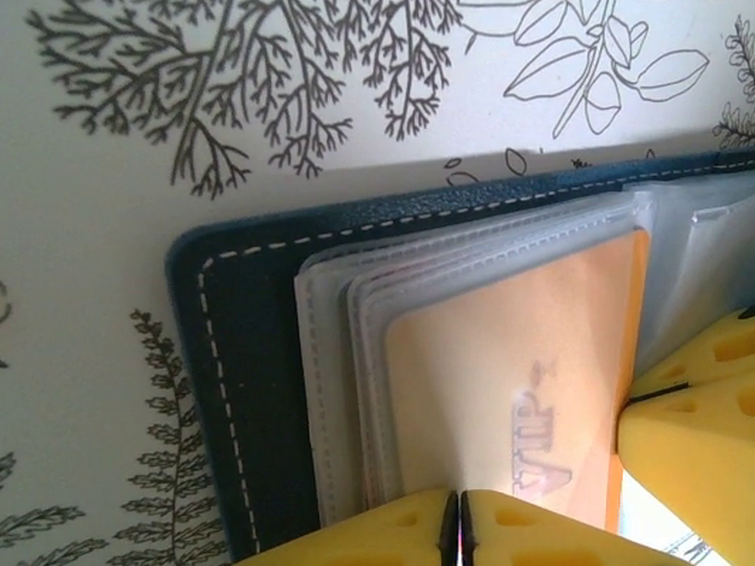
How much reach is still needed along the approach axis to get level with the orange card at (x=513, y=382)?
Around 0.010 m forward.
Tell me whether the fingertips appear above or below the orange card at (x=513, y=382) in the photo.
In the photo, the fingertips are below the orange card at (x=513, y=382).
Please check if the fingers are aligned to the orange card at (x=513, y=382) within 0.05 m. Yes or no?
Yes.
